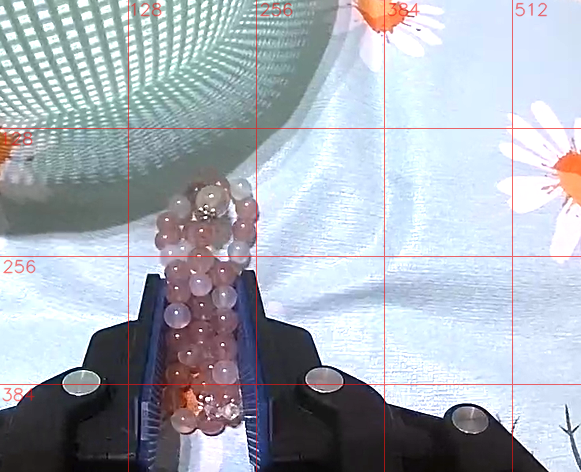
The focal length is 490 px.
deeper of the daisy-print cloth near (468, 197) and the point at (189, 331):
the daisy-print cloth near (468, 197)
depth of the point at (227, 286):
10.9 centimeters
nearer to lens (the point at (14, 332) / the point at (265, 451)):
the point at (265, 451)
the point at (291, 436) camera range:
7.2 centimeters
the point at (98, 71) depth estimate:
11.9 centimeters
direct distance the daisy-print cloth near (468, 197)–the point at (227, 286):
7.0 centimeters
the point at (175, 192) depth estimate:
12.5 centimeters
